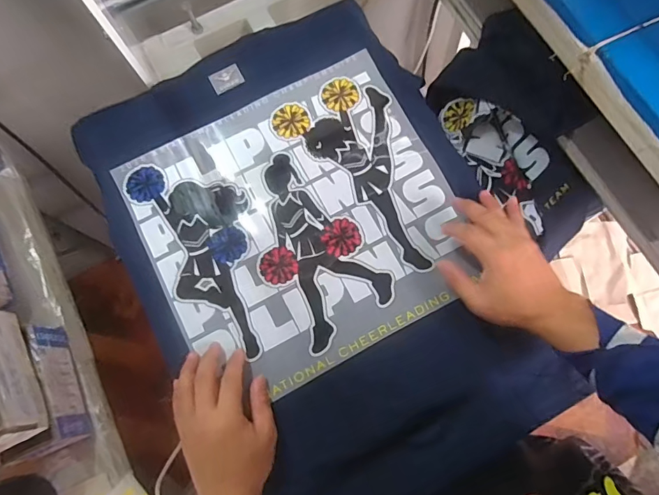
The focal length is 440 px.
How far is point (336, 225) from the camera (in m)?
0.530
